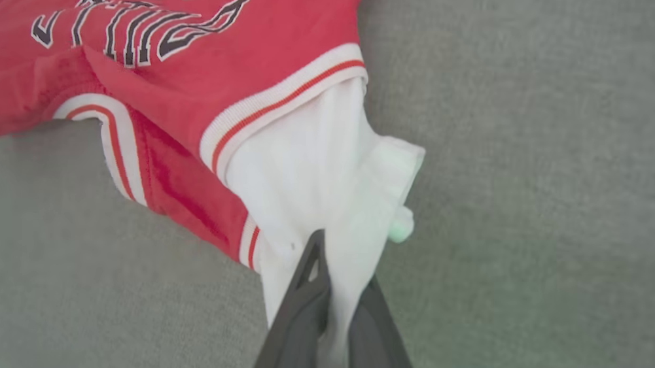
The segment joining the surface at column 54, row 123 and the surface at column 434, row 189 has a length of 30.5 centimetres.
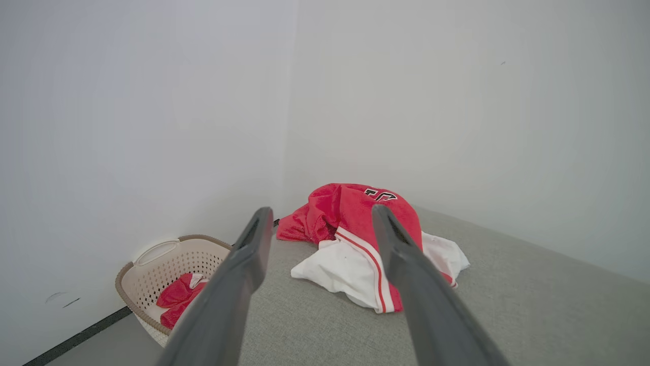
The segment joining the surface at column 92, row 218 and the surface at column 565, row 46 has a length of 103.8 centimetres.
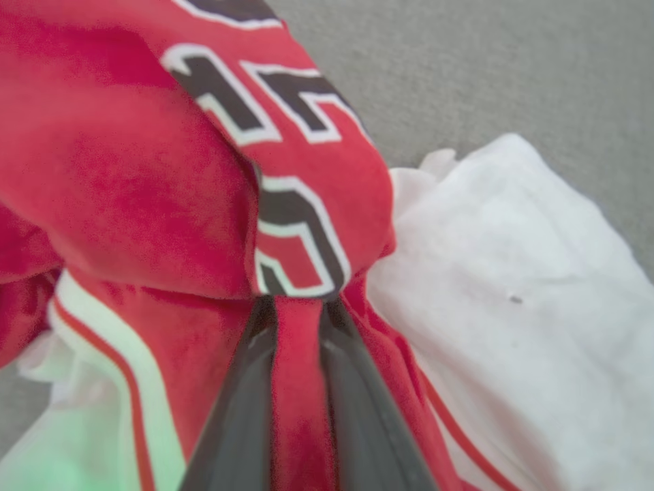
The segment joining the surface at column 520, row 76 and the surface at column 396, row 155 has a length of 8.4 centimetres.
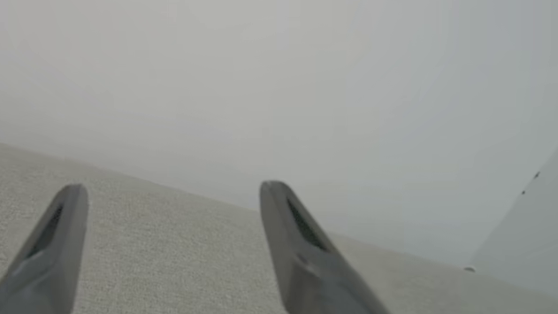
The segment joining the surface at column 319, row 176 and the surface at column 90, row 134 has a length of 35.7 centimetres.
